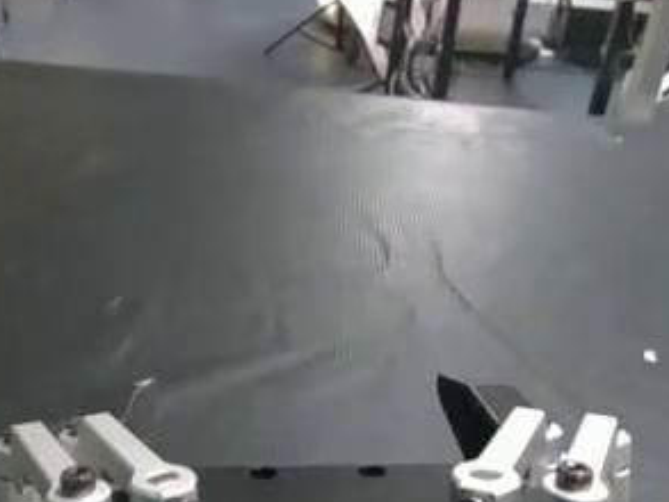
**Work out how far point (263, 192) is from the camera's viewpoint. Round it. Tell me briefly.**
Relative to the camera, point (263, 192) sits at a depth of 45 cm.

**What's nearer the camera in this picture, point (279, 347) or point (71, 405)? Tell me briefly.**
In the comparison between point (279, 347) and point (71, 405), the closer to the camera is point (71, 405).

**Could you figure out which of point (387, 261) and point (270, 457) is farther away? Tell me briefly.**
Between point (387, 261) and point (270, 457), the object deeper in the scene is point (387, 261).

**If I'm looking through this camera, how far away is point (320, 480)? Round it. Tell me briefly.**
From the lens, point (320, 480) is about 16 cm away.

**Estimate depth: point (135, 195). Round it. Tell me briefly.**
The depth of point (135, 195) is 44 cm.

